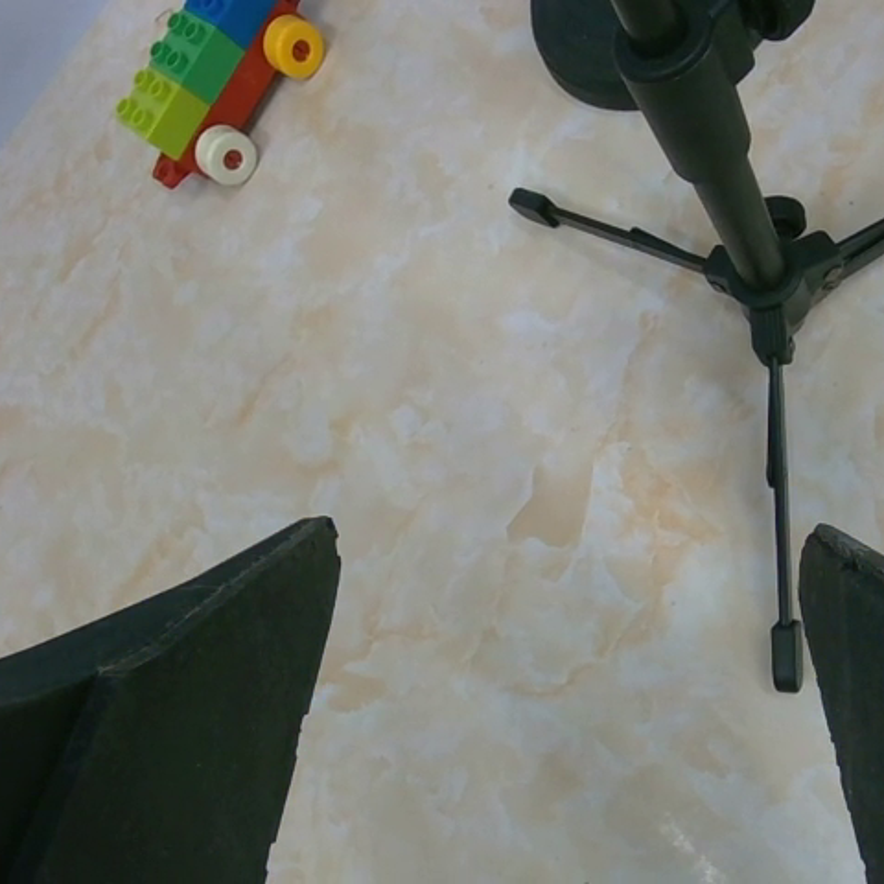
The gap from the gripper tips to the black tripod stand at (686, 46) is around 9.2 cm.
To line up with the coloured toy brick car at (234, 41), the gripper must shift left.
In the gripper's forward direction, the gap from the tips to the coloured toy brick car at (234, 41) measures 31.3 cm.
